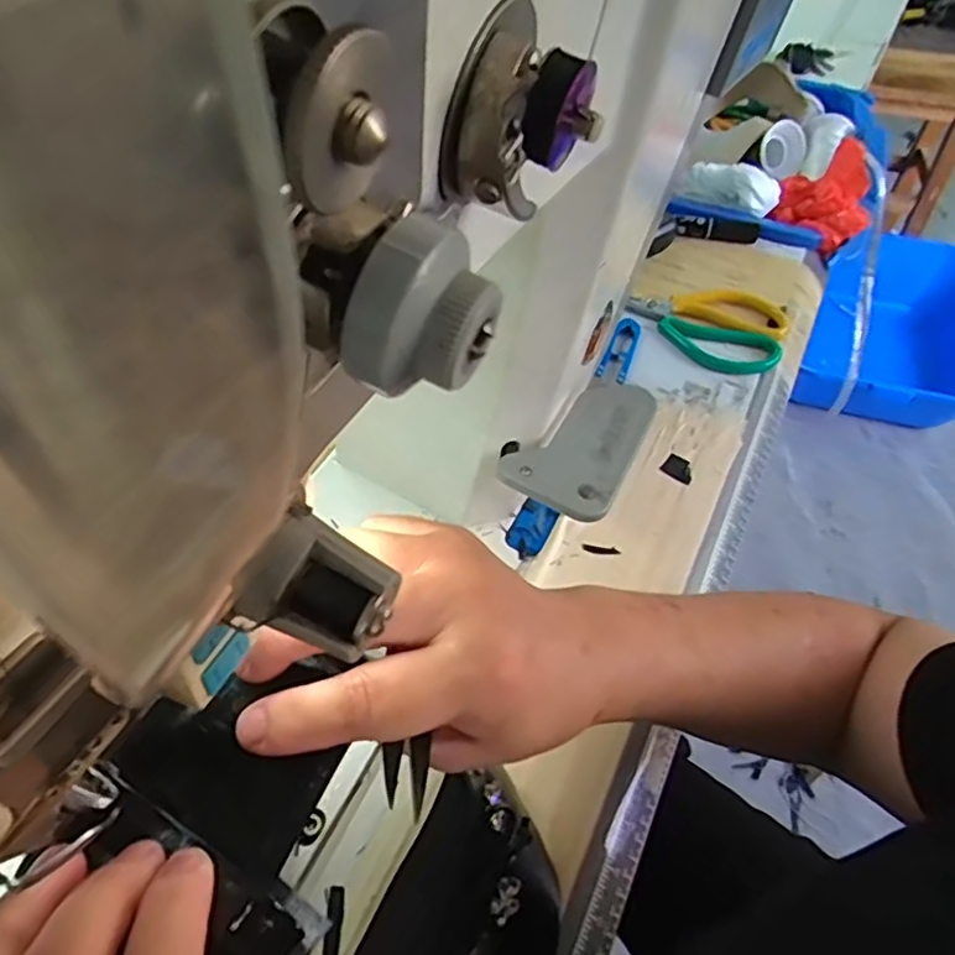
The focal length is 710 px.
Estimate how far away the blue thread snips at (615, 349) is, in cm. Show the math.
Endpoints: (628, 316), (603, 378)
True size ≈ 5.9 cm
Size in the image = sqrt((628 - 603)^2 + (378 - 316)^2) = 67 px
Depth = focal length * true size / size in the image = 710 * 5.9 / 67 = 62.5 cm
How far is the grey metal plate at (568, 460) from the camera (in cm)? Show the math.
Endpoints: (629, 384), (563, 515)
True size ≈ 9.2 cm
Size in the image = sqrt((629 - 563)^2 + (515 - 384)^2) = 147 px
Depth = focal length * true size / size in the image = 710 * 9.2 / 147 = 44.4 cm
